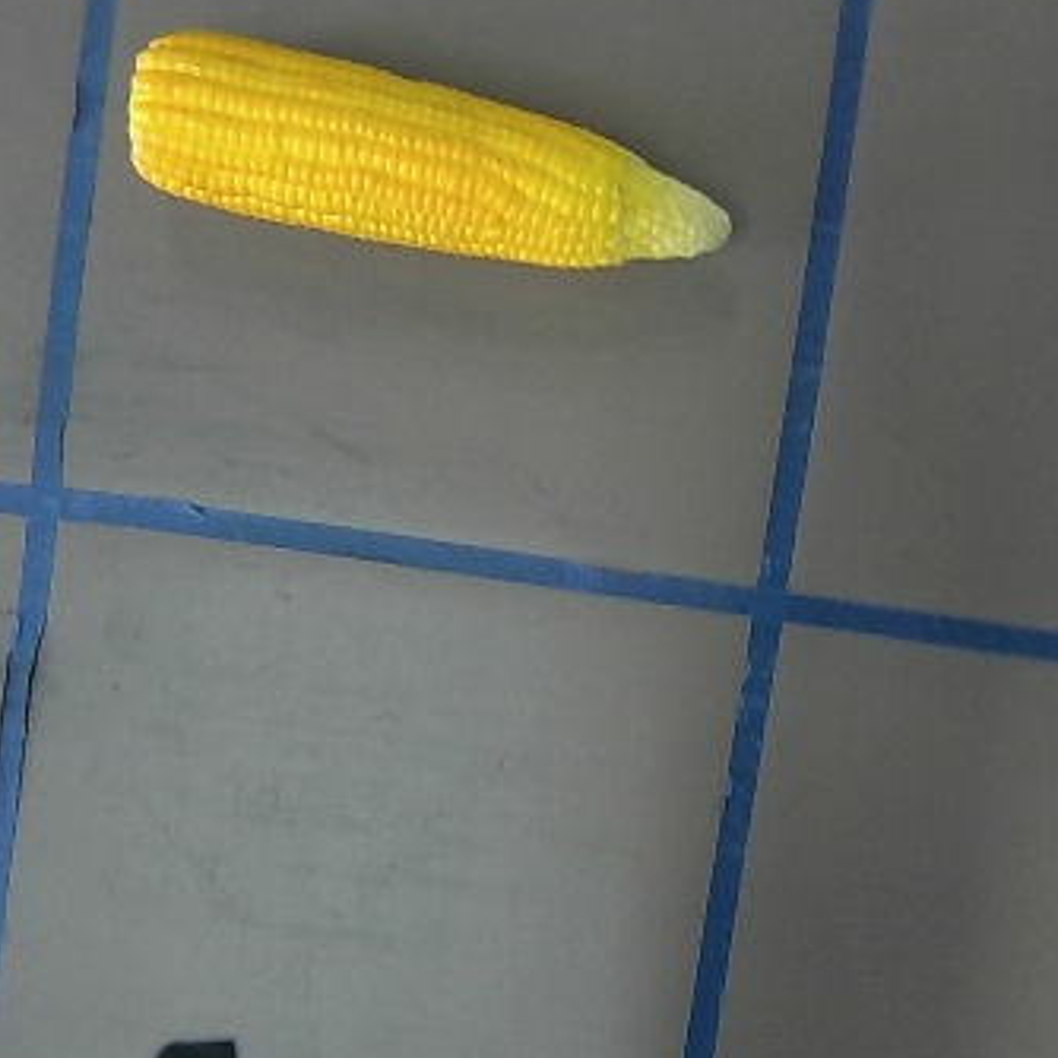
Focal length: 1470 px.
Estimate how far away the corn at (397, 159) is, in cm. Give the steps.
True span: about 18.3 cm
Endpoints: (131, 101), (728, 233)
Span in the image = sqrt((728 - 131)^2 + (233 - 101)^2) = 611 px
Distance from the camera = focal length * true span / span in the image = 1470 * 18.3 / 611 = 44.0 cm
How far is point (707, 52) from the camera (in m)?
0.470
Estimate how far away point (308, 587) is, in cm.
48.3
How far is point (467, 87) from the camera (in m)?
0.474
